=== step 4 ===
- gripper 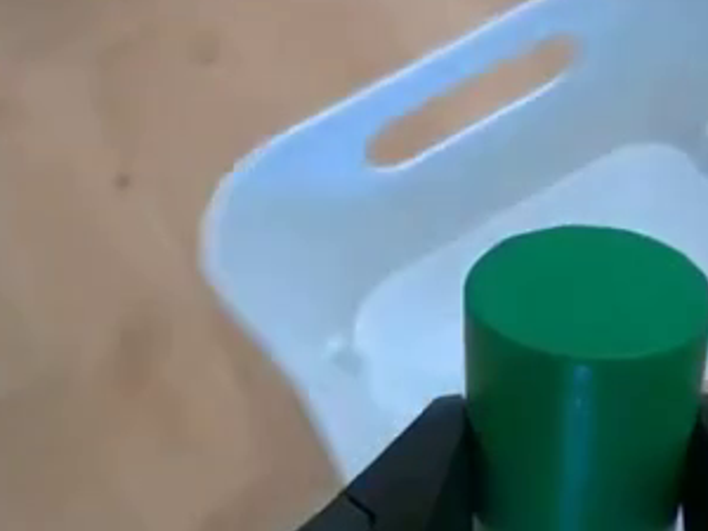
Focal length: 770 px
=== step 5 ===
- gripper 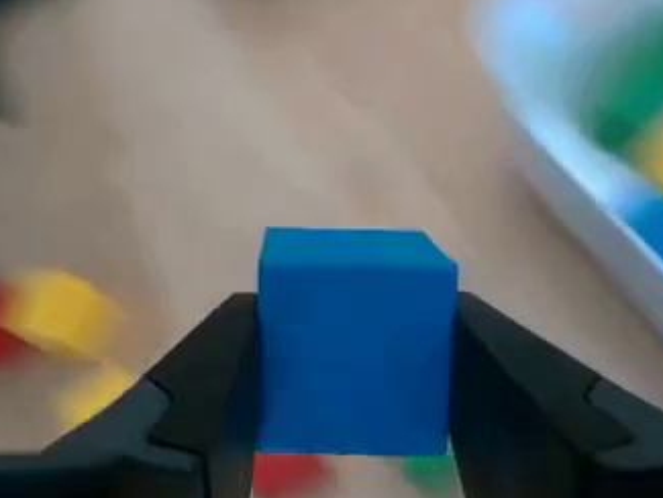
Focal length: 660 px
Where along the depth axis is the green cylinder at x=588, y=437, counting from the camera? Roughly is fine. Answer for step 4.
Around 0.08 metres.
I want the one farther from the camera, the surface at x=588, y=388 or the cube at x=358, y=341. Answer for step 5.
The cube at x=358, y=341.
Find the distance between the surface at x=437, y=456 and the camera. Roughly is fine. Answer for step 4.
Around 0.08 metres.
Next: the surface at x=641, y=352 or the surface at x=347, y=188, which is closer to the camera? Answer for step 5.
The surface at x=641, y=352.
